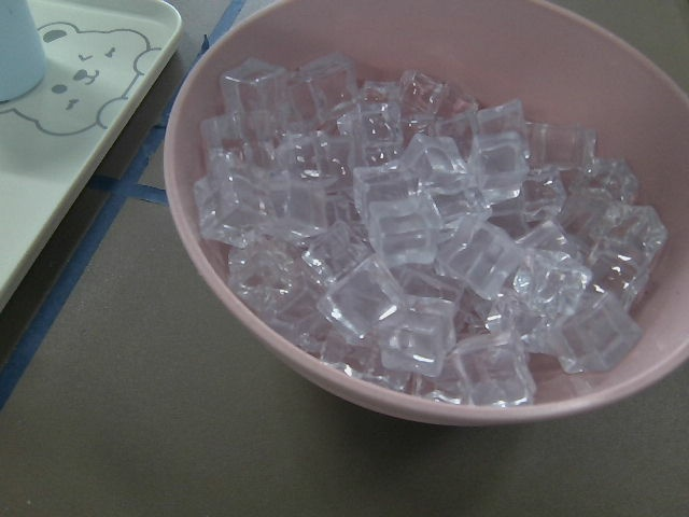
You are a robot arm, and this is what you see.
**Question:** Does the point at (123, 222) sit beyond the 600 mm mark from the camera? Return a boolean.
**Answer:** False

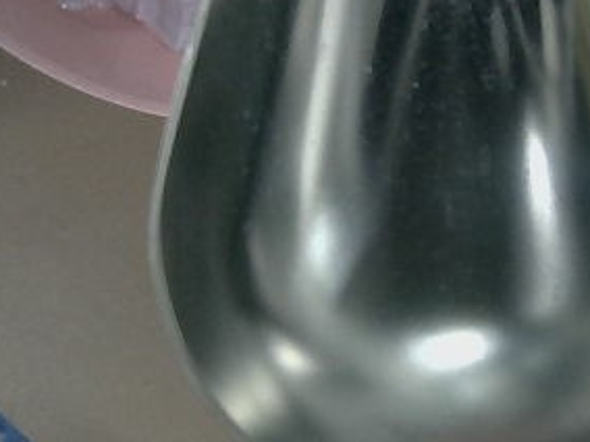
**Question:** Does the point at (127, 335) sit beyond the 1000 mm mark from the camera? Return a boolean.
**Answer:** False

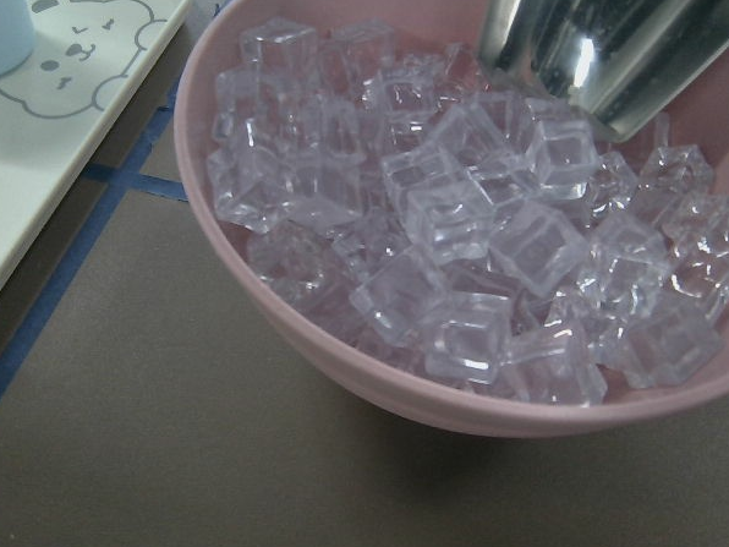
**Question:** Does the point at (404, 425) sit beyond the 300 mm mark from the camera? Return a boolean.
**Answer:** False

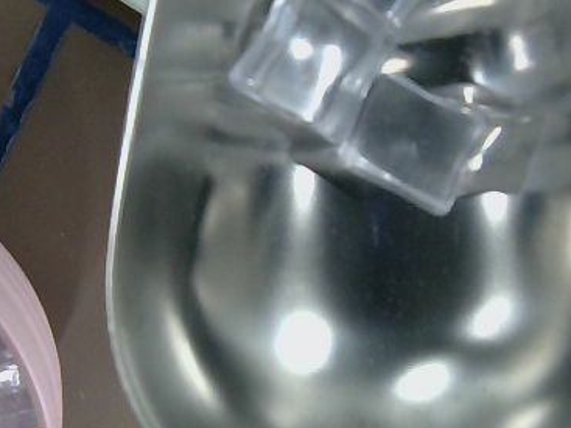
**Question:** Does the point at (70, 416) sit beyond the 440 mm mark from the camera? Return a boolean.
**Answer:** False

